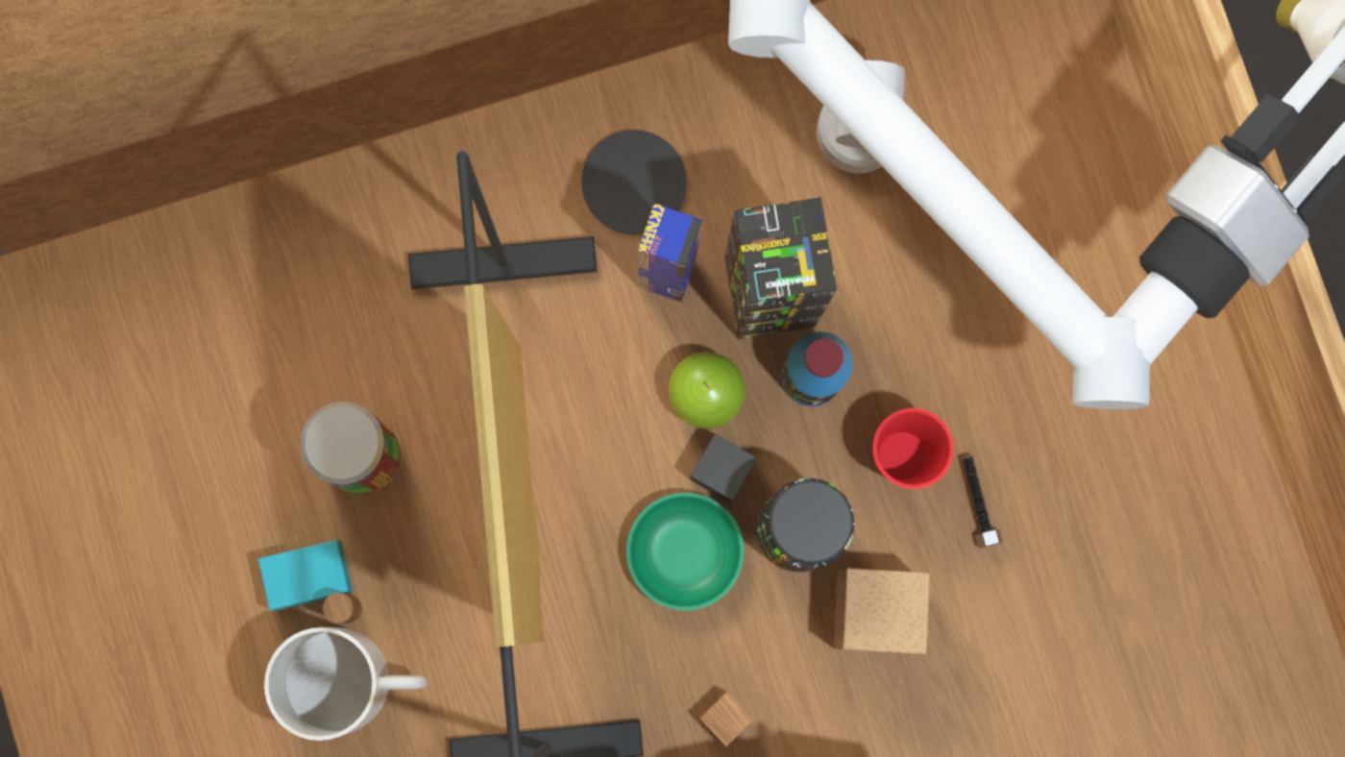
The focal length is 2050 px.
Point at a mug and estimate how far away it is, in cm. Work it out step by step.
Location: (330, 682)
Opposite edges: (273, 715), (378, 648)
Size in the image = sqrt((378 - 273)**2 + (715 - 648)**2) = 125 px
Physical size ~ 9.9 cm
Distance = focal length * physical size / size in the image = 2050 * 9.9 / 125 = 162.4 cm
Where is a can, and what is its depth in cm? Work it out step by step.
Location: (350, 448)
Opposite edges: (332, 484), (369, 411)
Size in the image = sqrt((369 - 332)**2 + (484 - 411)**2) = 82 px
Physical size ~ 6.4 cm
Distance = focal length * physical size / size in the image = 2050 * 6.4 / 82 = 160.0 cm
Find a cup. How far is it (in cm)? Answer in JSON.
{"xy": [913, 448], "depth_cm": 174.9}
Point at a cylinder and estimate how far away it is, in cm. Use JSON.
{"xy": [342, 608], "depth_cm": 167.5}
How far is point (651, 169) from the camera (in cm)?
177.5
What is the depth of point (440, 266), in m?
1.754
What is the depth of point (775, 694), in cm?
172.7
